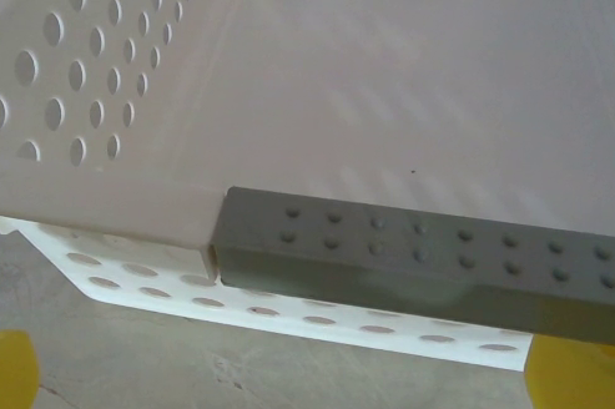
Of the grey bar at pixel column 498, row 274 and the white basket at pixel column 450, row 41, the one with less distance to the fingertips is the grey bar.
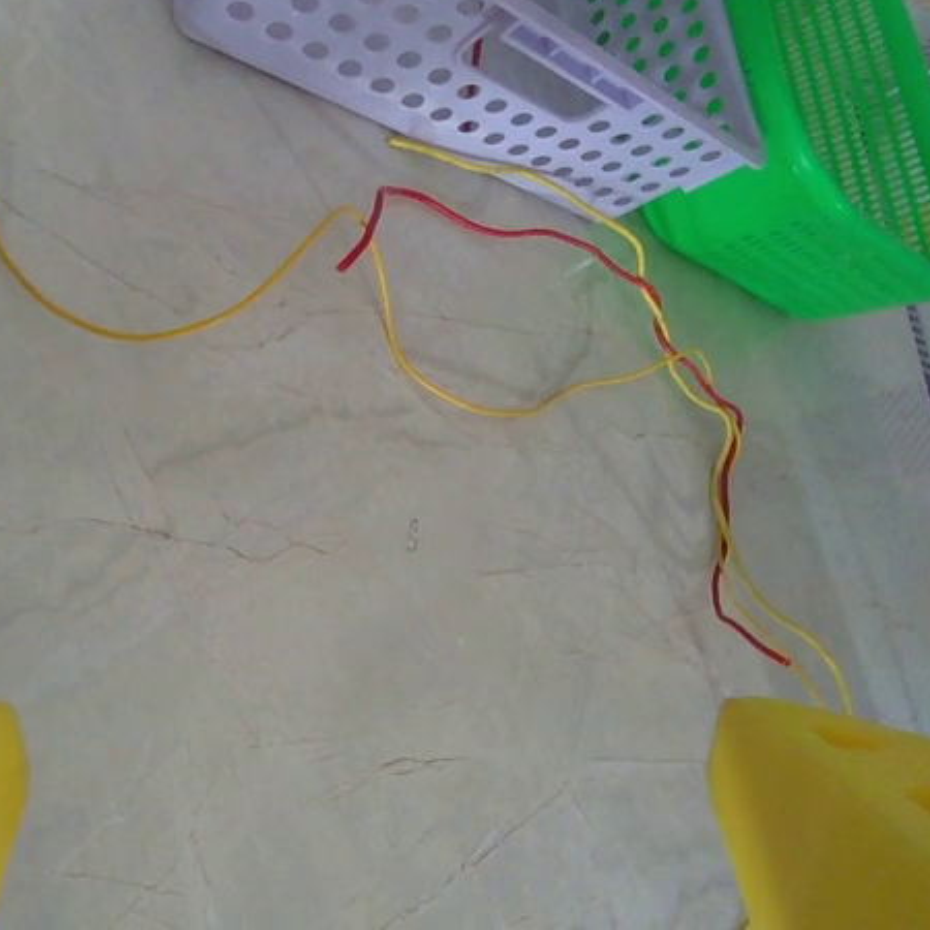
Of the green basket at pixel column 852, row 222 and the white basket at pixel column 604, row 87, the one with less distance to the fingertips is the white basket.
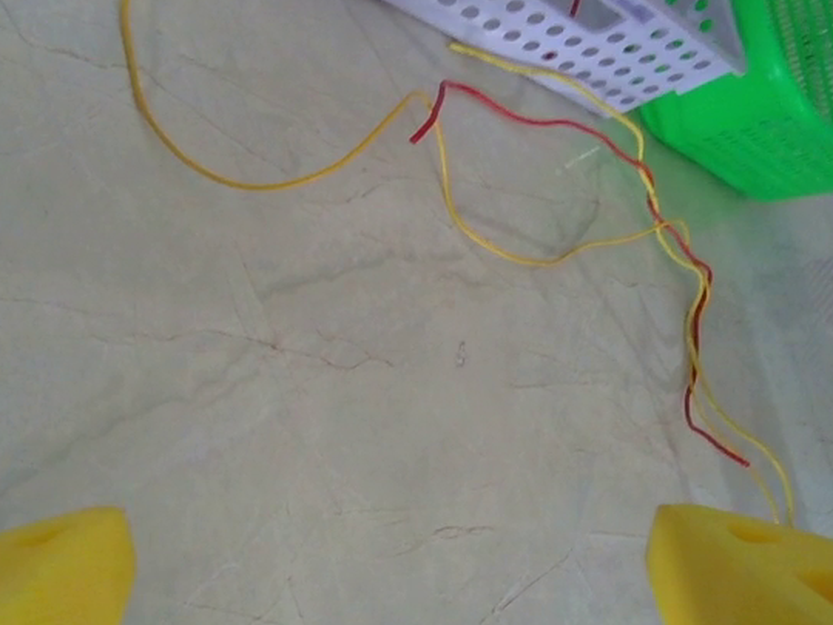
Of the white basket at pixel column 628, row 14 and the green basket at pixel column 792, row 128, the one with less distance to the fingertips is the white basket.
